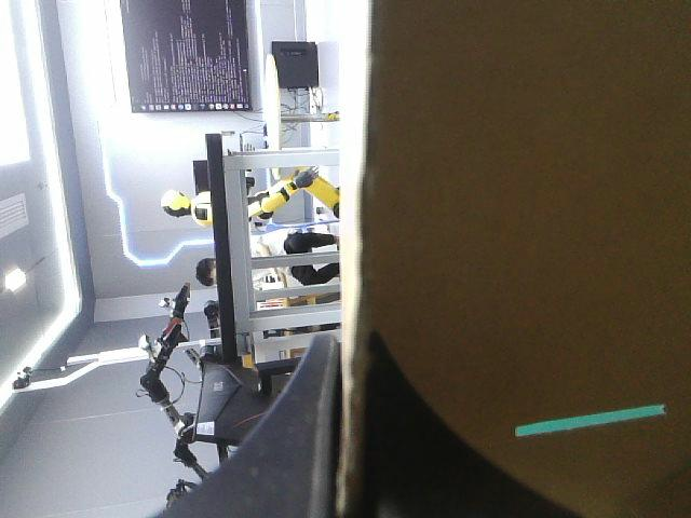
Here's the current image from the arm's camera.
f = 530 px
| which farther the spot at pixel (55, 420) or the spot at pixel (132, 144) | The spot at pixel (132, 144) |
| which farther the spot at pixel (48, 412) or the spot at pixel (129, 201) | The spot at pixel (129, 201) |
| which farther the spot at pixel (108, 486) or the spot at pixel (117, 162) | The spot at pixel (117, 162) |
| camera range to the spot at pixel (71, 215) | 4.6 meters |
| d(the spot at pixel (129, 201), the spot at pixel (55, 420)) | 1.9 meters |
